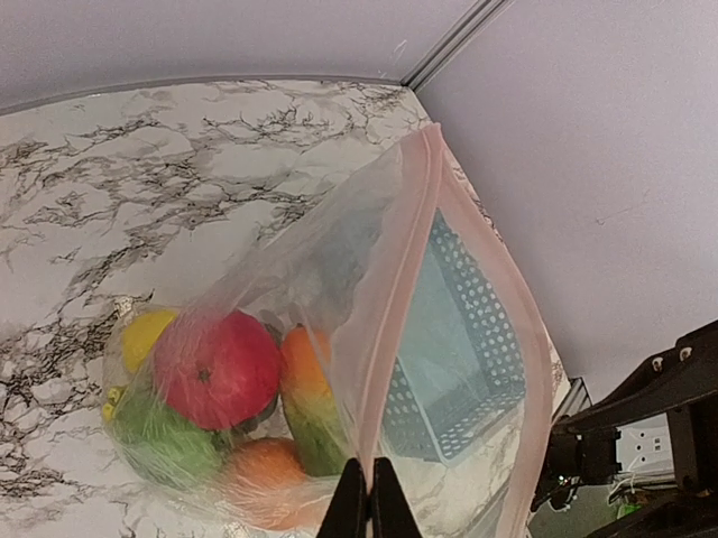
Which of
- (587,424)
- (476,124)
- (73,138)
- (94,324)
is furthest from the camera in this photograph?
(476,124)

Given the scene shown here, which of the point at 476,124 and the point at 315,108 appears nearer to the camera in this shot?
the point at 315,108

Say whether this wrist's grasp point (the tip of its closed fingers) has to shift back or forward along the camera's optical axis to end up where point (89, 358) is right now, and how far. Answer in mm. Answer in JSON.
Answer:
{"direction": "forward", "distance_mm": 179}

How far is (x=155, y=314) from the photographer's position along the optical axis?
0.289 m

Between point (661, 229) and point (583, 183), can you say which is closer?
point (661, 229)

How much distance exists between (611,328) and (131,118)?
83.7 centimetres

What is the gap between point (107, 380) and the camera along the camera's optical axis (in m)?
0.275

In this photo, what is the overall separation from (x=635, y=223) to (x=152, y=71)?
2.577ft

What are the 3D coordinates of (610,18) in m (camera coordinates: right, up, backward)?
(0.411, 0.432, -0.440)

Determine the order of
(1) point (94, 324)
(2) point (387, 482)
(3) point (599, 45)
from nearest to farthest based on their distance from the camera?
(2) point (387, 482) → (1) point (94, 324) → (3) point (599, 45)

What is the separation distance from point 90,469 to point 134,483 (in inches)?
1.63

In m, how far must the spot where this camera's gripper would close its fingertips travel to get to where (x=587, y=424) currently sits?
0.083

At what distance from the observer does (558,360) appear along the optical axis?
664mm

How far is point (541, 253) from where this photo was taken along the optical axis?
678mm

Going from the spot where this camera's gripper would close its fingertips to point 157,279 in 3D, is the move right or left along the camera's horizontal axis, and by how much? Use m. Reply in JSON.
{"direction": "left", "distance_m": 0.206}

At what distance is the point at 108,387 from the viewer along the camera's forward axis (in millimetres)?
273

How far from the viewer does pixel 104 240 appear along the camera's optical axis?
31.6 cm

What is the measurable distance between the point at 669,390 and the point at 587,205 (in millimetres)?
590

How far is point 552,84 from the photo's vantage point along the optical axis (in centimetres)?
56.1

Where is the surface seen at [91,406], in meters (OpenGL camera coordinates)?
(-0.240, -0.114, -0.259)

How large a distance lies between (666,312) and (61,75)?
979mm

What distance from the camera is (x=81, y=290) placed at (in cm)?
28.8

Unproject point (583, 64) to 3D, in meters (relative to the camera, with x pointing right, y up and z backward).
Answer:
(0.375, 0.365, -0.507)

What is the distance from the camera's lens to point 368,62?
63.6 centimetres

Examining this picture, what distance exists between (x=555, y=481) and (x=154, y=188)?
0.718 meters

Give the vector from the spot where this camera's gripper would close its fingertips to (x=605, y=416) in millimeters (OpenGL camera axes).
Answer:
(85, 3, -18)

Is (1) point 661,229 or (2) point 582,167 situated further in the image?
(2) point 582,167
